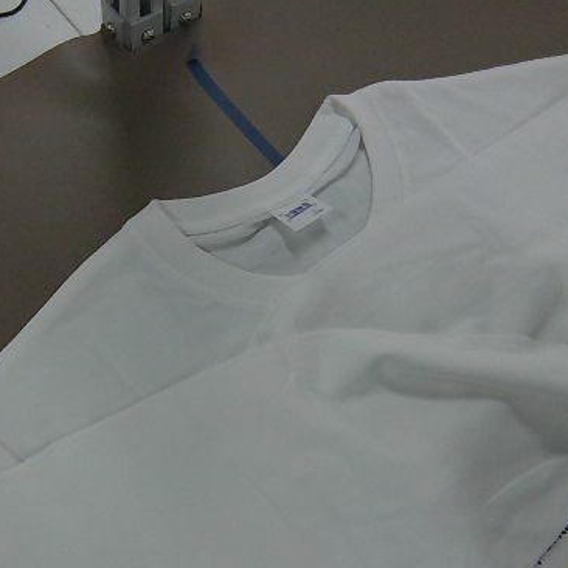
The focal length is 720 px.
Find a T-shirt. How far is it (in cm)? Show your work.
Location: (283, 447)
Endpoints: (173, 200), (539, 553)
Size in the image = sqrt((539 - 173)^2 + (553 - 200)^2) = 508 px
True size ≈ 28.6 cm
Distance from the camera = focal length * true size / size in the image = 720 * 28.6 / 508 = 40.5 cm
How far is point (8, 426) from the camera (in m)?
0.38
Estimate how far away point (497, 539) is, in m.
0.37
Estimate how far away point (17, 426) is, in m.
0.38
